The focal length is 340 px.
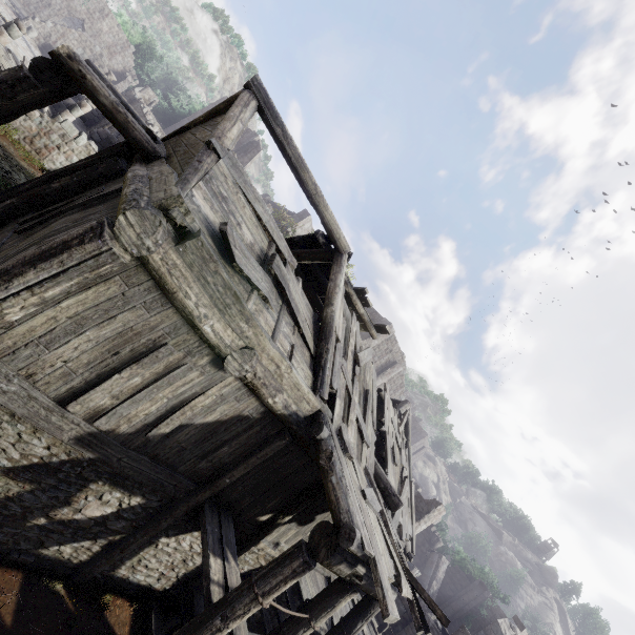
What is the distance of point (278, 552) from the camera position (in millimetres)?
9107

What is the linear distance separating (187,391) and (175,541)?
399 cm

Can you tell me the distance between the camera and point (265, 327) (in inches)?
231

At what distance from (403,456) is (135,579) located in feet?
30.5

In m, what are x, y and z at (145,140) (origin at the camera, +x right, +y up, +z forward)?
(-3.86, 3.97, 7.41)

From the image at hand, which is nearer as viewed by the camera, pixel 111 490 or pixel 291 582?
pixel 291 582

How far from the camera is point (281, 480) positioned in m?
7.71

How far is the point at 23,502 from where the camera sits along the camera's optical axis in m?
5.14

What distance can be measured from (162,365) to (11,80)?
20.3ft

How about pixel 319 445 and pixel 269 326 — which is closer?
pixel 269 326

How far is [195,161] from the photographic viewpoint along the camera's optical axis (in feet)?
17.1

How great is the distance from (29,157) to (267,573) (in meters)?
19.1

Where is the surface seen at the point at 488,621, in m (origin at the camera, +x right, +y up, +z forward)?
(14.62, -26.08, 29.50)

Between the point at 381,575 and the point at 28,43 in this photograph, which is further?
the point at 28,43

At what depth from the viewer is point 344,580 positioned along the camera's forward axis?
684 centimetres

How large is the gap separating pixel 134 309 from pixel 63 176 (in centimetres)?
683

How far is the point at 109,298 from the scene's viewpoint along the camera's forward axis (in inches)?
170

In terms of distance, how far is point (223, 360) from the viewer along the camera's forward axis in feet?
17.9

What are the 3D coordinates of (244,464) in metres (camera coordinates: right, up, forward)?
(-1.48, -2.95, 6.82)

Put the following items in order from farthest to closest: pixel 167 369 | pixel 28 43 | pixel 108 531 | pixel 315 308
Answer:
pixel 28 43
pixel 315 308
pixel 108 531
pixel 167 369

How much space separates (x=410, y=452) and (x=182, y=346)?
12.7 m

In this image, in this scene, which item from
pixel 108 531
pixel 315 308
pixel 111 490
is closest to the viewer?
pixel 111 490

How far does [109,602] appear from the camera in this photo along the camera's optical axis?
22.4 feet
